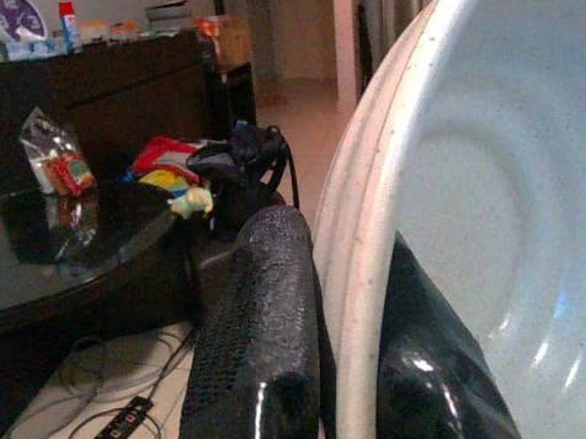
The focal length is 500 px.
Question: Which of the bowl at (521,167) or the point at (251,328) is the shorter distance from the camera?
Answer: point at (251,328)

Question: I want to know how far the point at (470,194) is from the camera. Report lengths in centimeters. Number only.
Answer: 12.4

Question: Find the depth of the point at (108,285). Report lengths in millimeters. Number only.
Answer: 997

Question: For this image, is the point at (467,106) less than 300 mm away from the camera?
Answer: Yes.

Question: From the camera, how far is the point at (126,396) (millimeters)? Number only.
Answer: 1162

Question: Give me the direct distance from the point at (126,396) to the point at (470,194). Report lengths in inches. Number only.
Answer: 47.0

